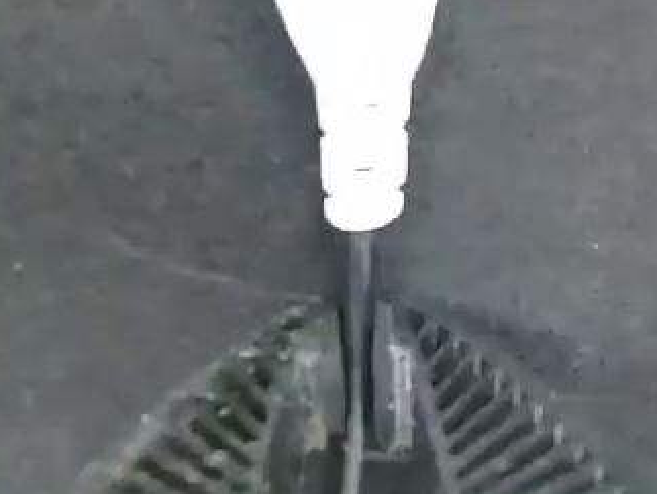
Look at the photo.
Could you estimate how far pixel [541, 174] is from the camera? Answer: About 116 millimetres
how far apart pixel [339, 423] and pixel [3, 68] Answer: About 60 millimetres
What is the depth value of pixel [3, 68]? Answer: About 115 millimetres
Say the depth of pixel [484, 162]. Answer: About 116 millimetres
depth from camera for pixel [166, 74] Answer: About 115 millimetres
